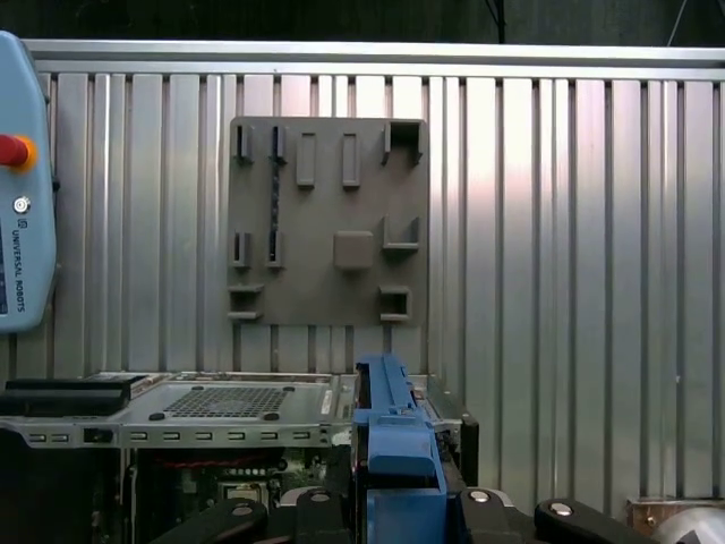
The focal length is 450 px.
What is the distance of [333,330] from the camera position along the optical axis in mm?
472

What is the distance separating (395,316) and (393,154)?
0.555 feet

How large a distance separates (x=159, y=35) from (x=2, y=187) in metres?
1.073

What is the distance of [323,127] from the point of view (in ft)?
1.521

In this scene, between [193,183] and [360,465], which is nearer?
[360,465]

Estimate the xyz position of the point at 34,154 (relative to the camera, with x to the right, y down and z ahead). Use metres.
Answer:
(-0.317, -0.118, 0.428)

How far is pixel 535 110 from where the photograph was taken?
1.581 ft

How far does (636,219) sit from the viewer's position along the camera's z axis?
47.8 cm

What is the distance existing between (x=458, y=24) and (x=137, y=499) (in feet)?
4.524

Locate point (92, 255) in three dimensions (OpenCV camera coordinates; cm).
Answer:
(-28.8, -2.3, 47.3)

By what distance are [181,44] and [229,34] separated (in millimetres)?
948

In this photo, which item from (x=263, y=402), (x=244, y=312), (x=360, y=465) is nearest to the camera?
(x=360, y=465)

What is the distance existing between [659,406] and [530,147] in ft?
1.020

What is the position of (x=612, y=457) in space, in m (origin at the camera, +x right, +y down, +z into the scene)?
(0.269, 0.194, 0.477)

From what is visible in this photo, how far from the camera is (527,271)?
476 millimetres

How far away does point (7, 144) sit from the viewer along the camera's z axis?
0.411 m

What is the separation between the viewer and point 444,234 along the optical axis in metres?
0.477

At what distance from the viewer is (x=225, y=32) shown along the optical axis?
4.202 feet

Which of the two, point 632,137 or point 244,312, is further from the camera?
point 632,137

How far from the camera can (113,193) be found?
471 millimetres

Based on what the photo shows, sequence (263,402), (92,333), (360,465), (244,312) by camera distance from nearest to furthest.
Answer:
(360,465) < (263,402) < (244,312) < (92,333)

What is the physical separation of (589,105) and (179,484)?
58.8 cm

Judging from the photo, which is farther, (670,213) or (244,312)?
(670,213)
